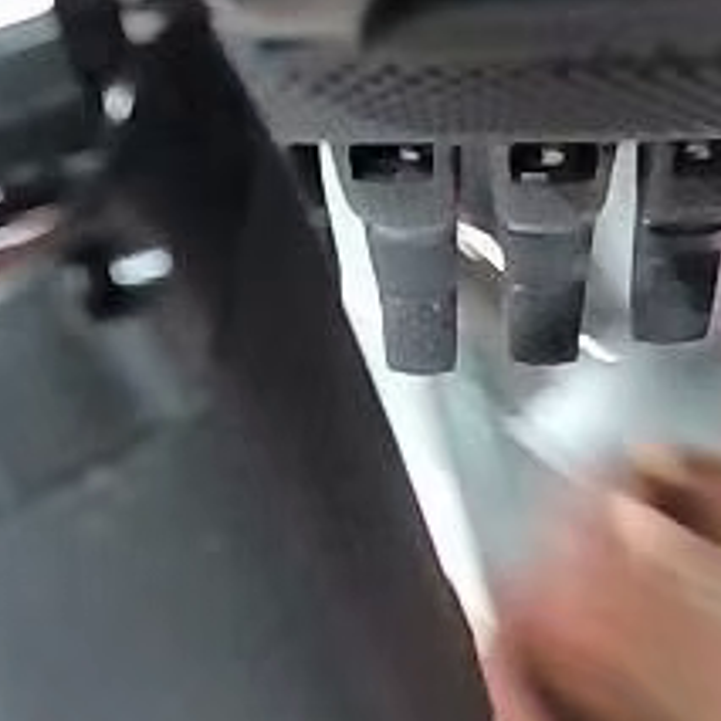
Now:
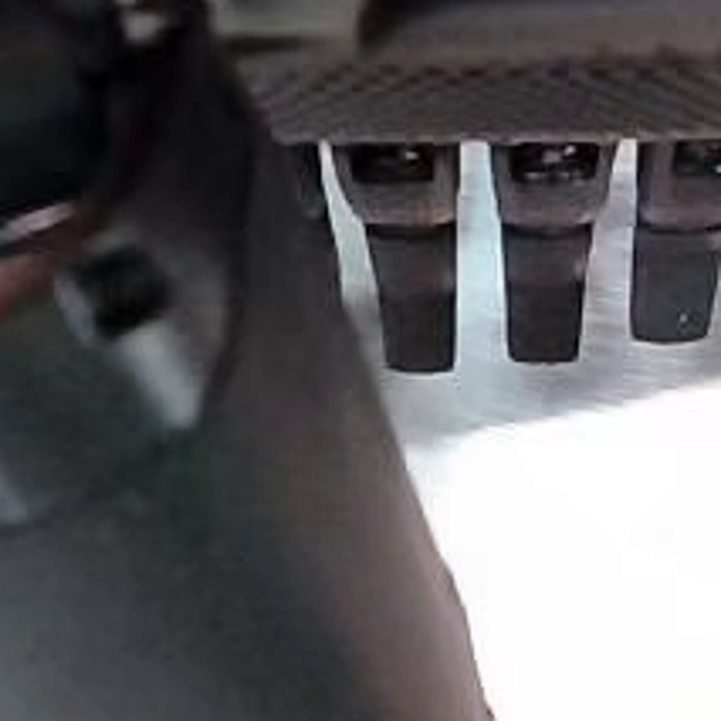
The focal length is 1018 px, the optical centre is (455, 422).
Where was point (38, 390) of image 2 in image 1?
on the gripper
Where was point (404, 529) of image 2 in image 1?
on the gripper
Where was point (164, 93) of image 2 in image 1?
on the gripper
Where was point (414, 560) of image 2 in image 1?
on the gripper
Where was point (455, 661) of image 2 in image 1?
on the gripper
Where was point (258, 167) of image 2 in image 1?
on the gripper
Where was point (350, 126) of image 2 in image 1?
on the gripper
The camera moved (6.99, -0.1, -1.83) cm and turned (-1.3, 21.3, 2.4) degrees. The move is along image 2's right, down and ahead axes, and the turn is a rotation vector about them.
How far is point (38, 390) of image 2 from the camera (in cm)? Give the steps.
Same point in image 1: it moves with the camera, so can't triangulate
Depth ≈ 5.3 cm
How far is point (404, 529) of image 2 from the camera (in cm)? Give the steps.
Same point in image 1: it moves with the camera, so can't triangulate
Depth ≈ 7.6 cm
